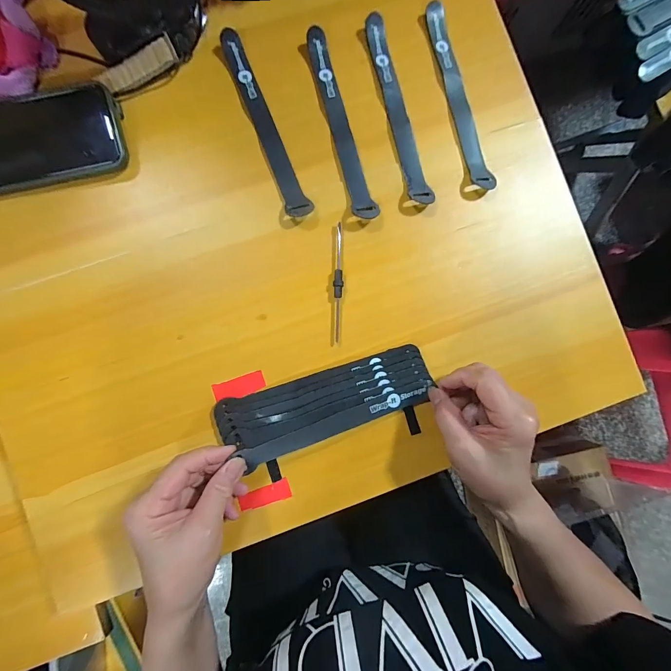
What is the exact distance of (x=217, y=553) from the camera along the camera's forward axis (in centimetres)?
24.7

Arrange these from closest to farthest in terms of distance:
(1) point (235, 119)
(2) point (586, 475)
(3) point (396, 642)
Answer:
(3) point (396, 642), (1) point (235, 119), (2) point (586, 475)

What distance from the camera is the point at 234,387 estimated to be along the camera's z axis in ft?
1.01

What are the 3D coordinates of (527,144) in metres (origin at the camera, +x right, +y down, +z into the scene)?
(0.193, -0.192, 0.329)

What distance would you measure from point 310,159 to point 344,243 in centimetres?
9.1

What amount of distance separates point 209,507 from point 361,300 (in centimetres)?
21.5

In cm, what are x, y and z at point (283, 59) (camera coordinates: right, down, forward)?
(-5.2, -27.6, 32.8)

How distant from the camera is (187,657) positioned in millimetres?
250

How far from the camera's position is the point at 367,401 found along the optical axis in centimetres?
30.5

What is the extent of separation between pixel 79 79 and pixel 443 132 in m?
0.38

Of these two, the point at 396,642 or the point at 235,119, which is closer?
the point at 396,642

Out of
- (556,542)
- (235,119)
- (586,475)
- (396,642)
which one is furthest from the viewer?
(586,475)

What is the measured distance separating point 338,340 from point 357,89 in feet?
0.83

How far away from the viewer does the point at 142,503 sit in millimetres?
238

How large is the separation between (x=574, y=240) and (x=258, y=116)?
33.6 centimetres

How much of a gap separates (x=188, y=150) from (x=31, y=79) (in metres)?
0.16

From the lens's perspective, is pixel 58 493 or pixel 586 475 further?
pixel 586 475

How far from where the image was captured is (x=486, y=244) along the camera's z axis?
1.077 feet

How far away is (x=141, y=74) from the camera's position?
12.44 inches

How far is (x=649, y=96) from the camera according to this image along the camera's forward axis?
1.163 feet

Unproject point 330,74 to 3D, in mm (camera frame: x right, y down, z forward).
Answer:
(-5, -260, 326)

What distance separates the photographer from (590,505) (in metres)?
0.70
